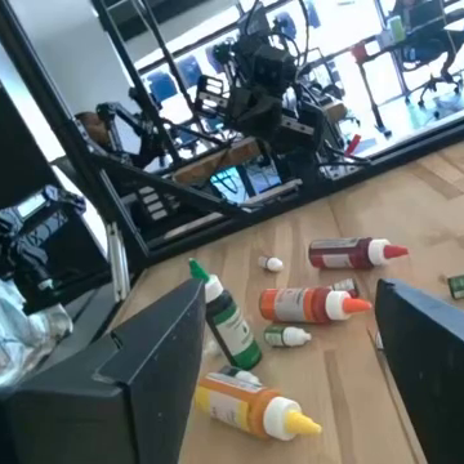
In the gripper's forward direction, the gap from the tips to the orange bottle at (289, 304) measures 27 cm.
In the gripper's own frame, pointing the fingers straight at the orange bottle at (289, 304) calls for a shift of 2 cm to the right and 16 cm down.
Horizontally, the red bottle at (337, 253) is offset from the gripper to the right.
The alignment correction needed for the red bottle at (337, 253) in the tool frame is 8 cm to the right and 14 cm down.
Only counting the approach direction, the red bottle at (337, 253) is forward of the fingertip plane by 35 cm.
